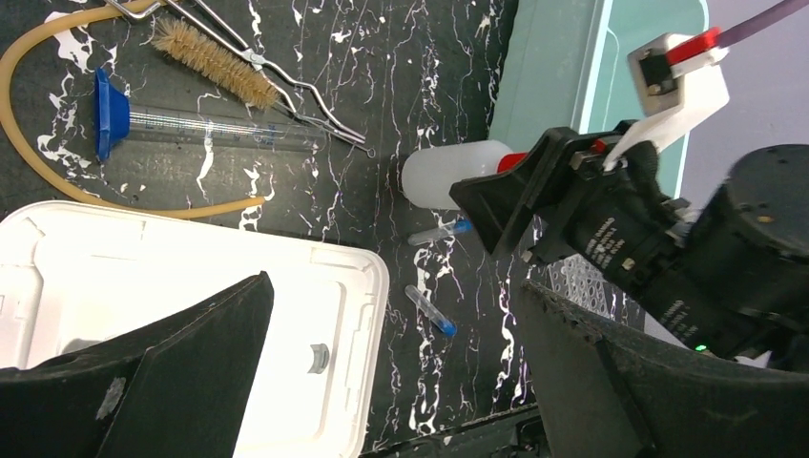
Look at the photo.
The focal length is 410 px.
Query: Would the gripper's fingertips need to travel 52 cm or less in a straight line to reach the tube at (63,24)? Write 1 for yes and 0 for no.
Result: 1
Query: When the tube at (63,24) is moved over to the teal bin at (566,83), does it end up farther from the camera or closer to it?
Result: farther
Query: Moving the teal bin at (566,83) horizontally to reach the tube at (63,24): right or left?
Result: left
